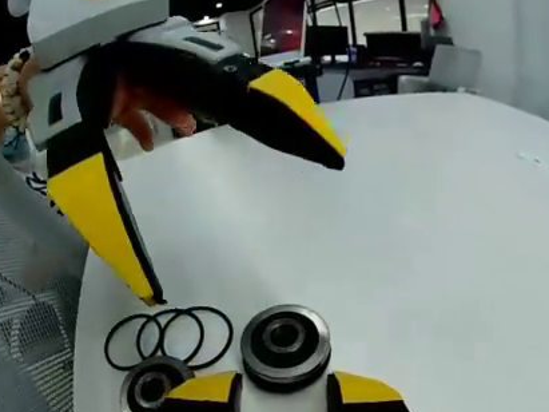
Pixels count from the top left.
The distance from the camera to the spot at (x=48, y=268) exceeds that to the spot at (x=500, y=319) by 8.1 centimeters.
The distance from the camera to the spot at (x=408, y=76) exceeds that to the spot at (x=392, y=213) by 164.8 centimeters.
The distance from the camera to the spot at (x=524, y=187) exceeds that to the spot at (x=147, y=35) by 11.7 centimeters.
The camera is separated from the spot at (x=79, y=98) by 9.2 centimeters.
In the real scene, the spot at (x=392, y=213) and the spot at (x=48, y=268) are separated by 31.6 centimeters, point to point.
